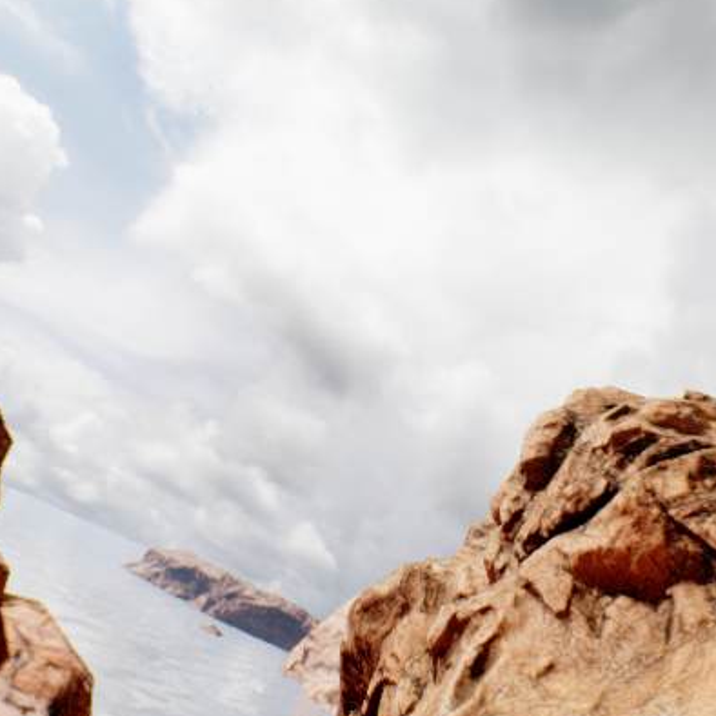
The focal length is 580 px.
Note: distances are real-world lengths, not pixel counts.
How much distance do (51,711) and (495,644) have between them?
717 inches

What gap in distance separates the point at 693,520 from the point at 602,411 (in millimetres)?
9128

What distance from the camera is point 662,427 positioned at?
25279 mm

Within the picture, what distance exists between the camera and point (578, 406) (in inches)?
1160

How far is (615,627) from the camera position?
786 inches

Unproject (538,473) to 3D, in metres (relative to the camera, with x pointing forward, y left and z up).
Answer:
(26.91, -8.51, -5.27)

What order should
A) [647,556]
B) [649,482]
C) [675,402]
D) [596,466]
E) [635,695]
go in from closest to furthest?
1. [635,695]
2. [647,556]
3. [649,482]
4. [596,466]
5. [675,402]

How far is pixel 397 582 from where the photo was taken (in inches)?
1538

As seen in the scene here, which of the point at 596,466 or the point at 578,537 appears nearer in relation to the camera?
the point at 578,537

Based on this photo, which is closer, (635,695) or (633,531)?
(635,695)

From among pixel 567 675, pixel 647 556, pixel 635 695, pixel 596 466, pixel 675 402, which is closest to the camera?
pixel 635 695

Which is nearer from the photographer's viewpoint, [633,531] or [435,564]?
[633,531]

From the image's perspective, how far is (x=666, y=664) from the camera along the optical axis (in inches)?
727

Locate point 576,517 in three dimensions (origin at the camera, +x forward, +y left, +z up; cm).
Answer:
(2380, -907, -643)

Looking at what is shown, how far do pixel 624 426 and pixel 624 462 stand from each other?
1713 mm

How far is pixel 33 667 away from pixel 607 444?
84.9ft

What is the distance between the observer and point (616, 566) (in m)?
21.1

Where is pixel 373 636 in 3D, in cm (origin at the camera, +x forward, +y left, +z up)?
(3842, -124, -1744)

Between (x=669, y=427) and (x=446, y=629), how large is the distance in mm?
13014

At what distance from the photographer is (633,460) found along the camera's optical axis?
24055mm

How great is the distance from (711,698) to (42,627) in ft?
90.8

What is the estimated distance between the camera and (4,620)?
28331 millimetres

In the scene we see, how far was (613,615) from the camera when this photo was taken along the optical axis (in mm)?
20375
